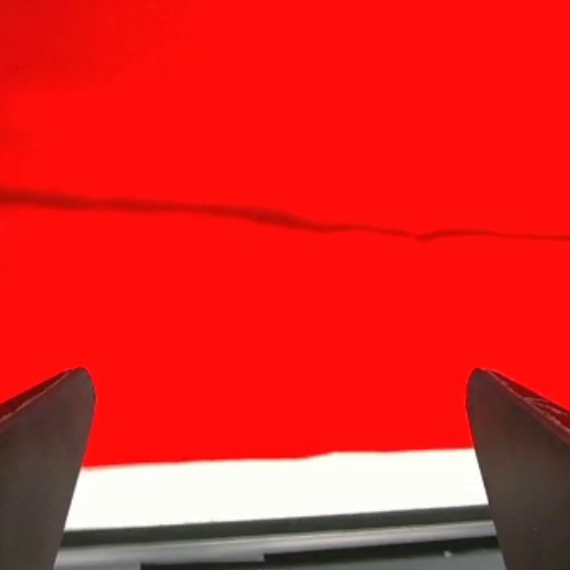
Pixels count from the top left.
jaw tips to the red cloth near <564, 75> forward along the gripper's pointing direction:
11.9cm
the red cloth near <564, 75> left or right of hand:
right
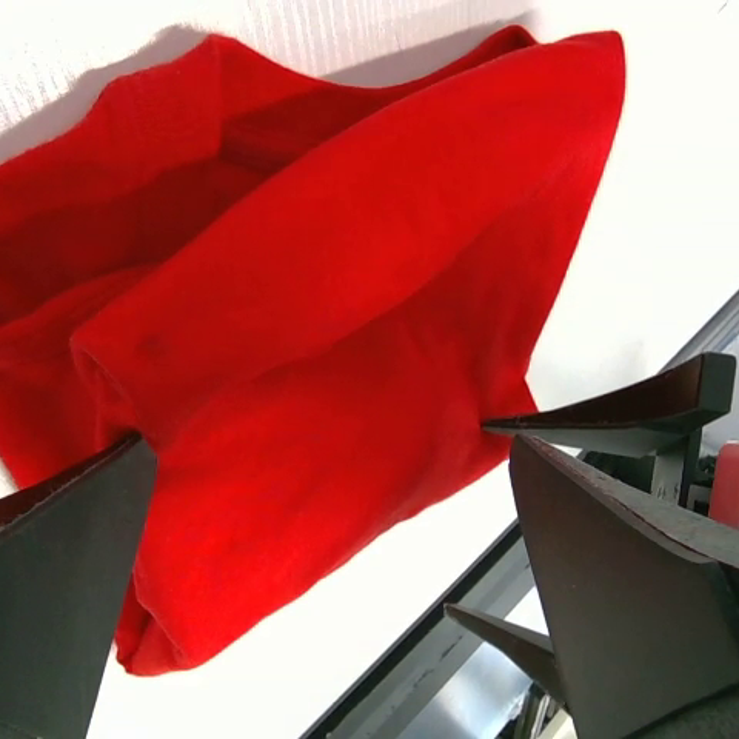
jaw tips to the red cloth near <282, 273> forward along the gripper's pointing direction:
2.7cm
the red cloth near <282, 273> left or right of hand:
left
